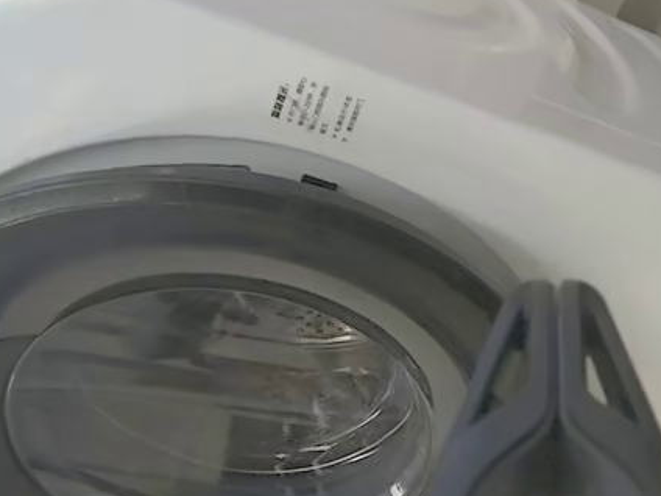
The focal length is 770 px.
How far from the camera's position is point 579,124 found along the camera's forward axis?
41.9 cm

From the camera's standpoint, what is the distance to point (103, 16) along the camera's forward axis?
0.399 m

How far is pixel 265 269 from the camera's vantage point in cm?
42.3

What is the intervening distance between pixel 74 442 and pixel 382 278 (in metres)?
0.291

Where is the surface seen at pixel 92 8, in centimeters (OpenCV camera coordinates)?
(-11.2, -11.6, 39.7)

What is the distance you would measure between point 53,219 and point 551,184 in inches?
10.03

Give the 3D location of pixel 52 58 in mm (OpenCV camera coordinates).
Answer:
(-134, -95, 416)

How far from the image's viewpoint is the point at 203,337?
0.537 meters

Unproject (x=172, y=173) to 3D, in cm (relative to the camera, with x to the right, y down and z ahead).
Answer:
(-7.5, -3.7, 40.5)

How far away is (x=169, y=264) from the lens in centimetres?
44.1

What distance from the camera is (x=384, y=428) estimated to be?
1.882 ft

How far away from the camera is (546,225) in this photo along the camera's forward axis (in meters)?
0.430

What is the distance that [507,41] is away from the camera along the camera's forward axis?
0.488m

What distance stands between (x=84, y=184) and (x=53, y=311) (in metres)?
0.105

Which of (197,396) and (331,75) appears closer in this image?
(331,75)

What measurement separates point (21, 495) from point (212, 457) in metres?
0.123

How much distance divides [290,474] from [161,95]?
337 millimetres

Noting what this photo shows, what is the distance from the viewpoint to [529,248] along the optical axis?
17.38 inches

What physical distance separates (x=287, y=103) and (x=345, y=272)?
93mm
